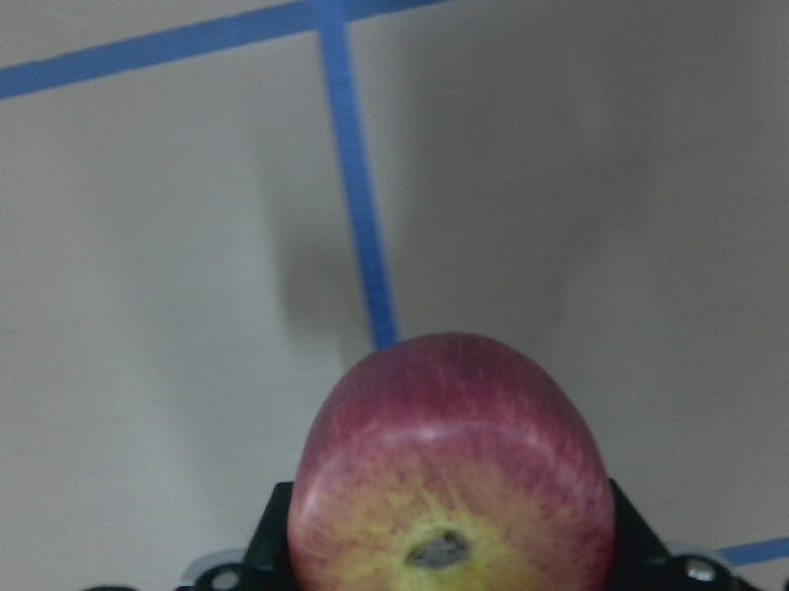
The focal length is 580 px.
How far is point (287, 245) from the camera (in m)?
0.210
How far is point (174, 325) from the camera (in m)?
0.221
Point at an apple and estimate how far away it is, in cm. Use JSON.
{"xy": [450, 474], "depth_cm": 11.9}
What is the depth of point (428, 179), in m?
0.205
